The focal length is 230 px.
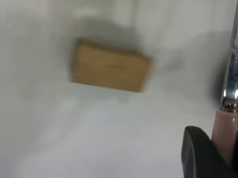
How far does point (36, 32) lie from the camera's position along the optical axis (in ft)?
0.61

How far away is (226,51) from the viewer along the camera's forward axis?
23.6cm

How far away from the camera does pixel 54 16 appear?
18.4 cm

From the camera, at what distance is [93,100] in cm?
22.2

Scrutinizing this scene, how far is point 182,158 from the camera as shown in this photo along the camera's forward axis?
13.1 centimetres

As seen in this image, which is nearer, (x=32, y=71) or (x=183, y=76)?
(x=32, y=71)

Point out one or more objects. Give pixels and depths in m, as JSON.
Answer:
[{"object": "pink spoon", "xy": [225, 131], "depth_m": 0.102}]

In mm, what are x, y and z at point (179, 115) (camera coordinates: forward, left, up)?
(255, -65, -27)

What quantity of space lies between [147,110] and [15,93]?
0.13m

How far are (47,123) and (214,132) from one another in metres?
0.16

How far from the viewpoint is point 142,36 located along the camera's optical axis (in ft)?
0.68

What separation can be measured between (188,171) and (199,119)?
161 mm

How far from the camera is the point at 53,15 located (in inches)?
7.22

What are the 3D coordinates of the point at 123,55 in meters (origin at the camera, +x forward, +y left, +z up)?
(0.179, -0.001, 0.028)

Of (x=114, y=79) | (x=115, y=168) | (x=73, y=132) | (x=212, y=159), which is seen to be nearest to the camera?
(x=212, y=159)

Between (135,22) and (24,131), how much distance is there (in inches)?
5.68

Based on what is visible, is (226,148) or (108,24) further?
(108,24)

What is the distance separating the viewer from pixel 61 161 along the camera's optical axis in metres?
0.24
